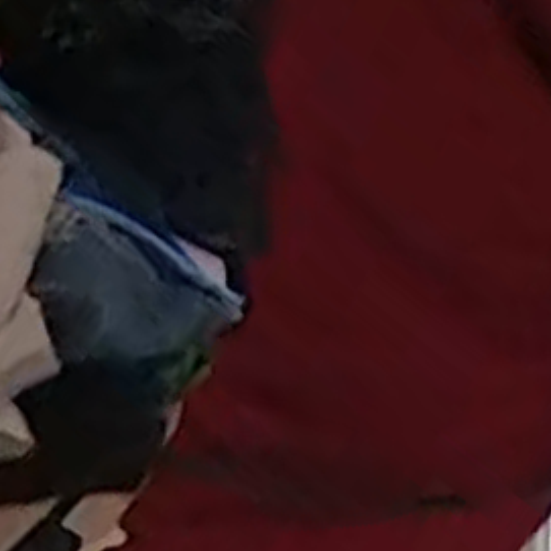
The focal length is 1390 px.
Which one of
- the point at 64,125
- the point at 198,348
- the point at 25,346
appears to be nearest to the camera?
the point at 25,346

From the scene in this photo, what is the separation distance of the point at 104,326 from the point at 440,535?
12.79 inches

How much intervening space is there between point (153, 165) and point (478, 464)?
1.628ft

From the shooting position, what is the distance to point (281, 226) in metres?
0.36

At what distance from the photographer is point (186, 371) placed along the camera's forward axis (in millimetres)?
746

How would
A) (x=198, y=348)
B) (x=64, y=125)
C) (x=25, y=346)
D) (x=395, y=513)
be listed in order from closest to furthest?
(x=395, y=513) < (x=25, y=346) < (x=198, y=348) < (x=64, y=125)

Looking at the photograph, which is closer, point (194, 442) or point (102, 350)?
point (194, 442)

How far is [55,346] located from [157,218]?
23.9 centimetres

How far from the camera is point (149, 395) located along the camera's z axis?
2.381 feet

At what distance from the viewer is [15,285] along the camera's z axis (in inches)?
25.56

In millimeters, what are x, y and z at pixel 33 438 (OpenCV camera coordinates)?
(-112, 75, 645)

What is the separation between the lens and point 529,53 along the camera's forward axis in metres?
0.25

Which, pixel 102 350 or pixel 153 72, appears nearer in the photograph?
pixel 102 350

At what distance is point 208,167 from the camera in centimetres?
83.5

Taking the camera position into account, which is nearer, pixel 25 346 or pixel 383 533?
pixel 383 533

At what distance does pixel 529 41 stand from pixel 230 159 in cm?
58.7

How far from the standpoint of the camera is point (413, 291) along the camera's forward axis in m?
0.33

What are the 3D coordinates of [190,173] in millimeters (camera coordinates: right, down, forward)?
(-51, -61, 839)

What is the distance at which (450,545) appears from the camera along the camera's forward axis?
392 millimetres

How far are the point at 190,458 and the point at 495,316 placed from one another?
12.2 centimetres

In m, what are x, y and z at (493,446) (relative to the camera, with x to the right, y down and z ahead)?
(0.057, 0.045, 0.365)

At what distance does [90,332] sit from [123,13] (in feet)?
0.67

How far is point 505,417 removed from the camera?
0.36 meters
